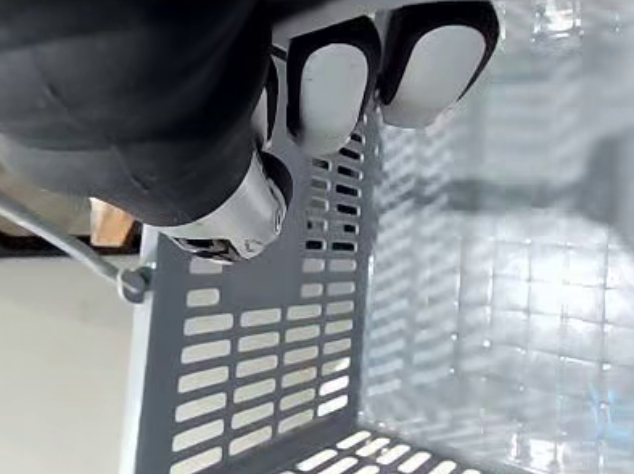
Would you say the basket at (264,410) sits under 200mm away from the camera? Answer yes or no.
No
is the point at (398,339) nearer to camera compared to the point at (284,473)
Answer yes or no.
No
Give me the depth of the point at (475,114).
Depth: 311mm.
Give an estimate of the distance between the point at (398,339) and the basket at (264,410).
They're about 103mm apart.
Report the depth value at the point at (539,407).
299mm, roughly.
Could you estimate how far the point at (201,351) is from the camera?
Close to 254mm.
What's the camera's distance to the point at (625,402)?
280mm, roughly.
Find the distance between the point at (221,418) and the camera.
Roughly 261mm.
